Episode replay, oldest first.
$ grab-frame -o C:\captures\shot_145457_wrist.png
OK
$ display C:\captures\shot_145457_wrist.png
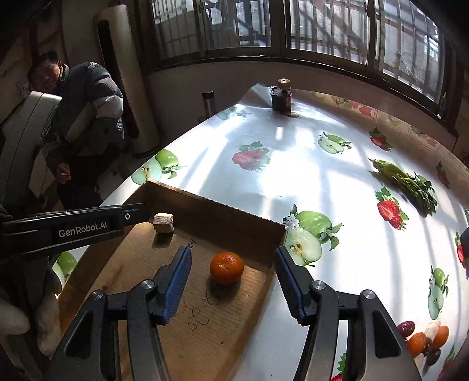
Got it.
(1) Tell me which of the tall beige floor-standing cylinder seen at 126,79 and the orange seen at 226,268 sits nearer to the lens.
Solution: the orange
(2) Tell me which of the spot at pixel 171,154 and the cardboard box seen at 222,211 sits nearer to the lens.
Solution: the cardboard box seen at 222,211
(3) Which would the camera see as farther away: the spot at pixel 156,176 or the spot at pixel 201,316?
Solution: the spot at pixel 156,176
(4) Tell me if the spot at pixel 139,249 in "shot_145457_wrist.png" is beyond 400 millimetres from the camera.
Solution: no
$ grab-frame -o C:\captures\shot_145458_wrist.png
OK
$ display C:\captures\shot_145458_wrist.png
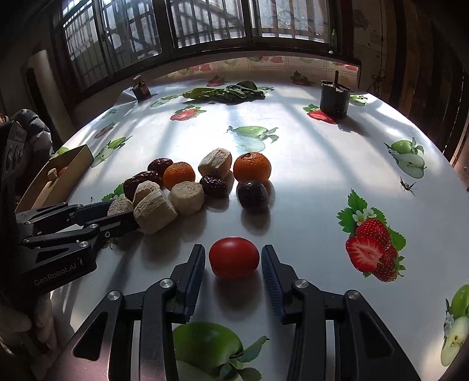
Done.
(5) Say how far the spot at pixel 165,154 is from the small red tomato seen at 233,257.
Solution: 183 millimetres
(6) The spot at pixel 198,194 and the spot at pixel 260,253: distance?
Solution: 69 millimetres
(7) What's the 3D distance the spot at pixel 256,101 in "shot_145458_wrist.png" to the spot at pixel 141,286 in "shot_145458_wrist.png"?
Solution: 367 millimetres
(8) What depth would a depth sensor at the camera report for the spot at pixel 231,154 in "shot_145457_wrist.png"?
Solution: 325 millimetres
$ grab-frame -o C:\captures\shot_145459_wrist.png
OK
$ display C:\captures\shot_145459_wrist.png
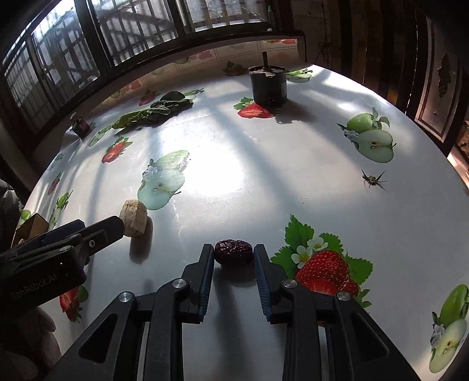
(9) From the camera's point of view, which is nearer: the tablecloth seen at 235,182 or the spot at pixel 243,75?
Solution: the tablecloth seen at 235,182
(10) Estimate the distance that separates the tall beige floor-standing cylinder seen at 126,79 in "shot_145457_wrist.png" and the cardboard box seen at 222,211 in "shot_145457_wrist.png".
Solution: 1741 millimetres
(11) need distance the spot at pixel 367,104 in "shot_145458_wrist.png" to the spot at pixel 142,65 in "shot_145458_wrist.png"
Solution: 1578 millimetres
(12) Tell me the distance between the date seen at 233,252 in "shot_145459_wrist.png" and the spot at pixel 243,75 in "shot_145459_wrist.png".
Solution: 452 millimetres
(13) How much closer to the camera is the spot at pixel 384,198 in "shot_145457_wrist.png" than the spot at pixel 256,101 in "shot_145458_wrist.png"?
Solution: 104 millimetres
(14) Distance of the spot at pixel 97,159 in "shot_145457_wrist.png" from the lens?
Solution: 735 millimetres
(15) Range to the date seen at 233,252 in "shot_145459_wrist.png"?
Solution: 115 millimetres
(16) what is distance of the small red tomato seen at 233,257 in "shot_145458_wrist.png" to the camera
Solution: 103 millimetres
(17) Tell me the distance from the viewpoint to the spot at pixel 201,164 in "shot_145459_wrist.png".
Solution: 197 millimetres
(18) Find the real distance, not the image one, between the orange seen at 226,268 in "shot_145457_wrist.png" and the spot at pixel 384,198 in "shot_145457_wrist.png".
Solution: 282 millimetres
